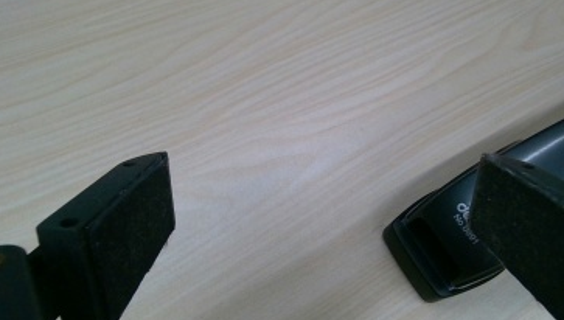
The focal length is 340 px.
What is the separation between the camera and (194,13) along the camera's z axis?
279 mm

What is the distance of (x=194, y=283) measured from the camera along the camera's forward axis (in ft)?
0.58

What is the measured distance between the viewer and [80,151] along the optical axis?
0.707 feet

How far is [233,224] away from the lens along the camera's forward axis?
0.19 metres

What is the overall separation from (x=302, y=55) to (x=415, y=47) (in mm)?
91

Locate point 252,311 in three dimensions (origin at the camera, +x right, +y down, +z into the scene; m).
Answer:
(-0.015, 0.077, 0.170)

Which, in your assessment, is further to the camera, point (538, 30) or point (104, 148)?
point (538, 30)

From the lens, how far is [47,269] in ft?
0.21

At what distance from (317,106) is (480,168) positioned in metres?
0.15

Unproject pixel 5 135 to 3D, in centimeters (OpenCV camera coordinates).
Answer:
(-17.4, -1.5, 22.1)

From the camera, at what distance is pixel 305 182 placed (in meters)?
0.20

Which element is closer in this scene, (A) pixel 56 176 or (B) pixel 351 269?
(B) pixel 351 269

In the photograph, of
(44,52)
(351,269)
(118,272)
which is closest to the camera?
(118,272)

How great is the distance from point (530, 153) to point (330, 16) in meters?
0.18

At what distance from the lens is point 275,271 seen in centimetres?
17.9

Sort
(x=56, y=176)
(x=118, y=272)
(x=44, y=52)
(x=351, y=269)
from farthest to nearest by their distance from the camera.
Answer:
1. (x=44, y=52)
2. (x=56, y=176)
3. (x=351, y=269)
4. (x=118, y=272)

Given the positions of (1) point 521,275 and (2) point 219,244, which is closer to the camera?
(1) point 521,275

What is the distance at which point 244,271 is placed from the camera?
0.589 ft

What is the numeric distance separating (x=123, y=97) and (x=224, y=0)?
4.72 inches

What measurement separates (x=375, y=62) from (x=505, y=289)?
0.17m

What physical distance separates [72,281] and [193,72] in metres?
0.20

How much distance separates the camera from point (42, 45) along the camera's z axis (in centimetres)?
26.0

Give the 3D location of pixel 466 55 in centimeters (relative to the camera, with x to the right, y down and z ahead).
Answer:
(14.6, -8.3, 25.9)
